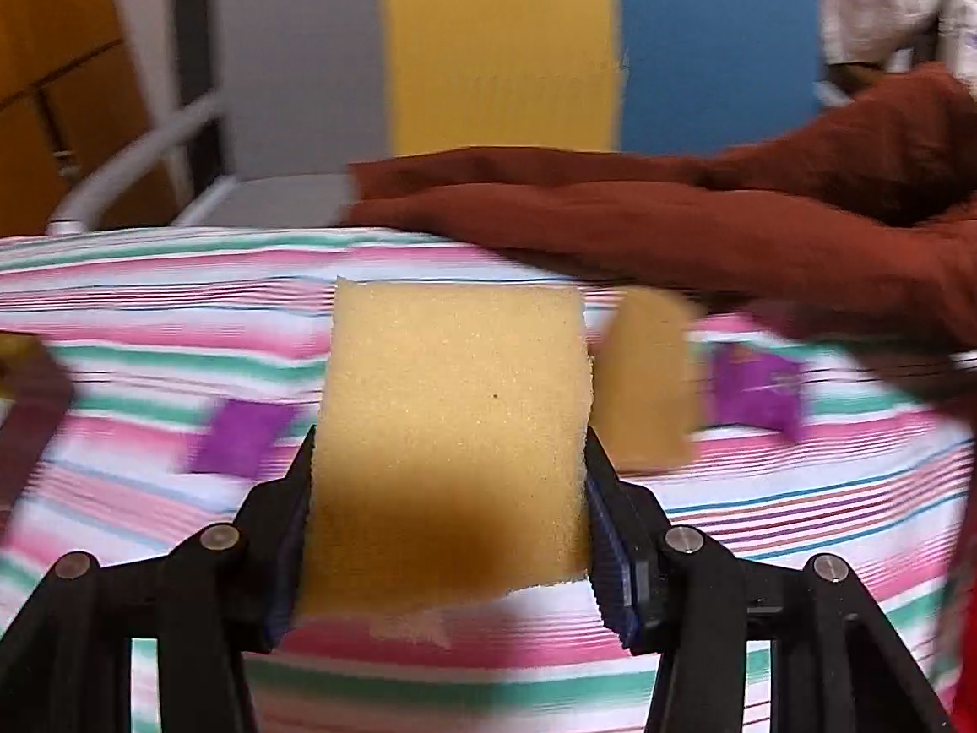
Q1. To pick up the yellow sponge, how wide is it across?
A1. 5.2 cm.

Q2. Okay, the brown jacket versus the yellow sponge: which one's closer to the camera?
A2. The yellow sponge.

